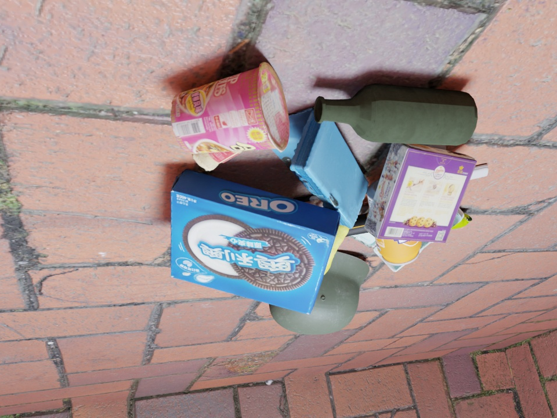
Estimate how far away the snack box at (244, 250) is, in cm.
80.9
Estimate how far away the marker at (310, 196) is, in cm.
91.5
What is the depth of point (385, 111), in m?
0.633
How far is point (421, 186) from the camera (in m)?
0.798
